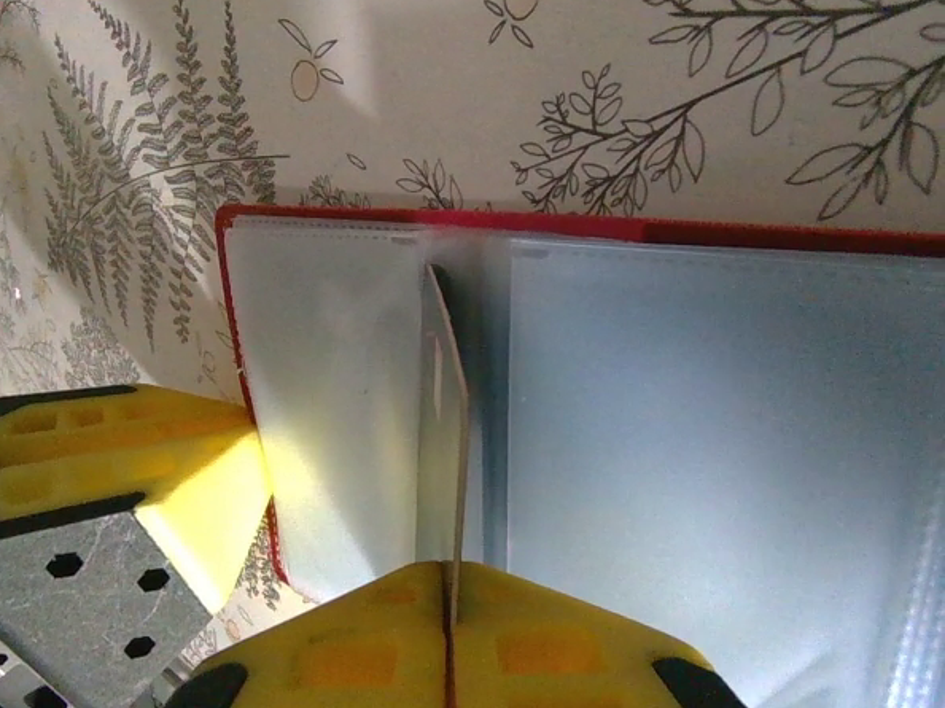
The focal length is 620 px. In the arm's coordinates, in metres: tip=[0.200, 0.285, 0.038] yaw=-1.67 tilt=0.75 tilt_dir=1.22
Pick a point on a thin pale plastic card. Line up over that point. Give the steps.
Thin pale plastic card: pixel (451, 424)
Spot straight below the gripper: (528, 535)
Offset right in the picture ≈ -0.013 m
Offset up in the picture ≈ 0.019 m
Picture right, in the arm's axes = (cos(yaw), sin(yaw)) = (cos(-1.67), sin(-1.67)) = (-0.099, -0.995)
Picture up, in the arm's axes = (-sin(yaw), cos(yaw)) = (0.995, -0.099)
Move = offset right × picture right + offset up × picture up = -0.013 × (-0.099, -0.995) + 0.019 × (0.995, -0.099) = (0.020, 0.011) m
New position = tip + move = (0.200, 0.285) + (0.020, 0.011) = (0.220, 0.296) m
Length of the move = √(0.020² + 0.011²) = 0.023 m
Lined up before the move (within 0.02 m)? 0.023 ≥ 0.02, so no
